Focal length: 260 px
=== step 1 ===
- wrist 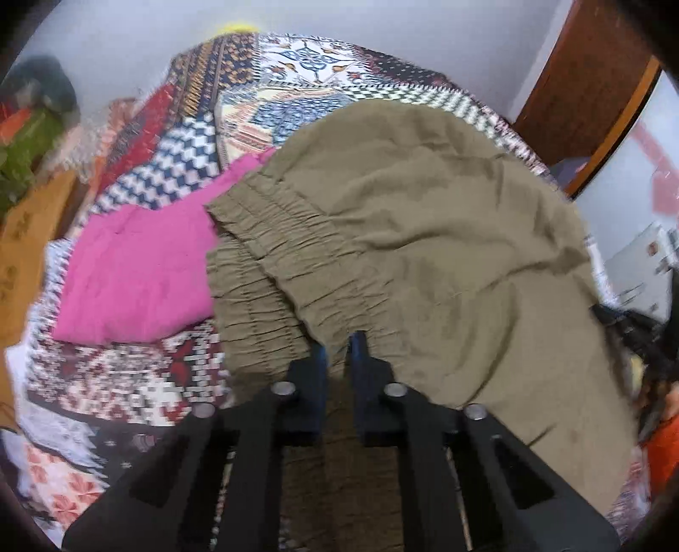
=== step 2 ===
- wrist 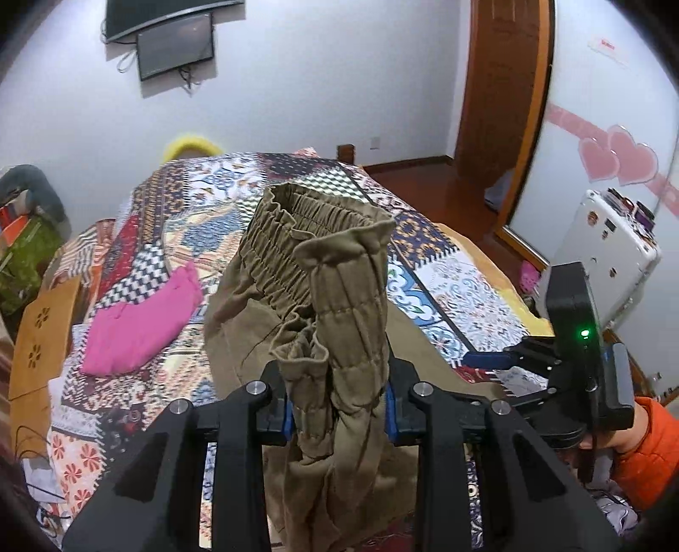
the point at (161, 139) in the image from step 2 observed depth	100cm
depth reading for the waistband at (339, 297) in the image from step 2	8cm
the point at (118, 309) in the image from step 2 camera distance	34cm
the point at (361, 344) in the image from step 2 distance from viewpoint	8cm
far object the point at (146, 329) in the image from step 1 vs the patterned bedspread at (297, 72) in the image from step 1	the patterned bedspread at (297, 72) in the image from step 1
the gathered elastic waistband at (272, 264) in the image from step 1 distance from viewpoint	13cm
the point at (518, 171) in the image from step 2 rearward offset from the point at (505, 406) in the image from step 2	96cm
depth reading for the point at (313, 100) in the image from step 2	131cm
